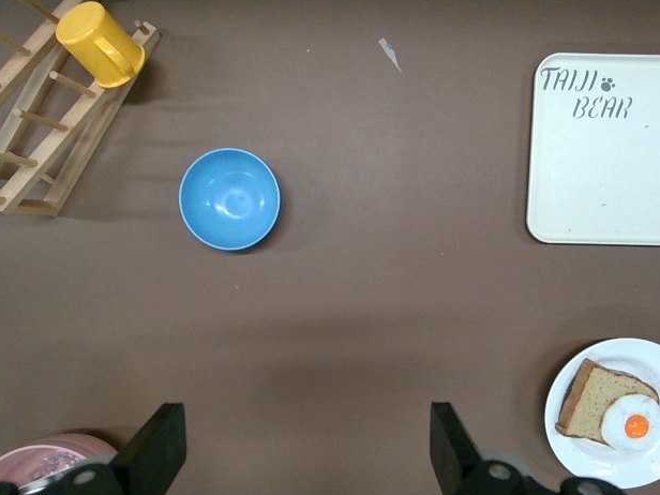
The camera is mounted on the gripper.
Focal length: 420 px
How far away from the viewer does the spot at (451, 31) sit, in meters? ~0.583 meters
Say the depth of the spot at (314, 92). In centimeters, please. ~59.2 centimeters
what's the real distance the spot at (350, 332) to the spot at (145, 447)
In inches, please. ~19.7 inches
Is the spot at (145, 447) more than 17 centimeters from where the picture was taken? No
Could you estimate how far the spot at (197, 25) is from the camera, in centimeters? ~59.0 centimeters
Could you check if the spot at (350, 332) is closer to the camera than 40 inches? Yes
